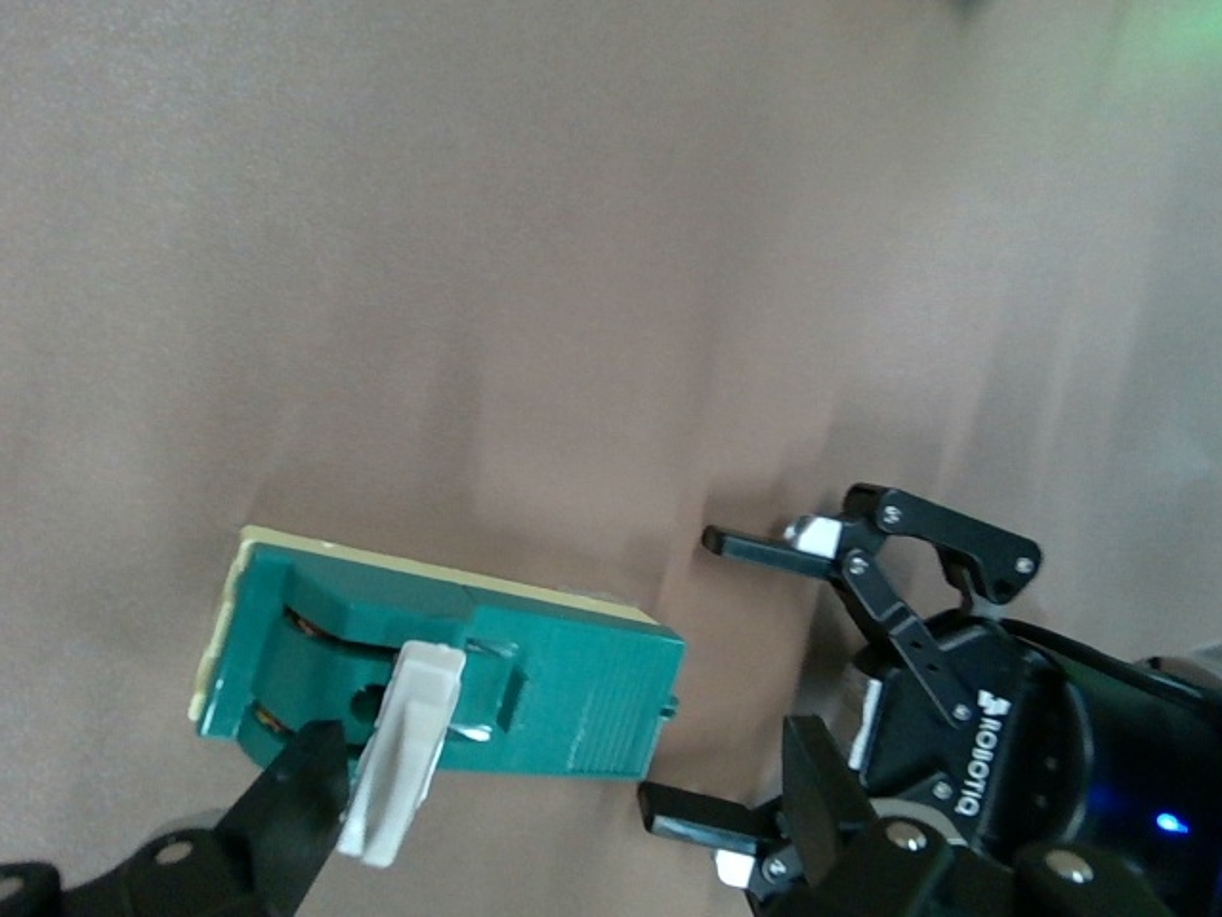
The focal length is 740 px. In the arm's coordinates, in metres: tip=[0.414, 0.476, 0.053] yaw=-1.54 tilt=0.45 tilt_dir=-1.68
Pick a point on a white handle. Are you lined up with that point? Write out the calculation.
White handle: at (405, 755)
Where the gripper would land: (529, 685)
Error right in the image: about -0.037 m
Error up in the image: about 0.008 m, ignoring height (the point only appears below the landing spot because of the viewpoint)
Image right, in the arm's axes = (cos(yaw), sin(yaw)) = (cos(-1.54), sin(-1.54)) = (0.031, -1.000)
Image up, in the arm's axes = (-sin(yaw), cos(yaw)) = (1.000, 0.031)
Move = error right * image right + error up * image up = -0.037 * (0.031, -1.000) + 0.008 * (1.000, 0.031) = (0.007, 0.037) m
New position = tip + move = (0.414, 0.476) + (0.007, 0.037) = (0.421, 0.513) m
Length of the move = sqrt(0.007^2 + 0.037^2) = 0.038 m
Lined up (within 0.02 m)? 0.038 >= 0.02, so no
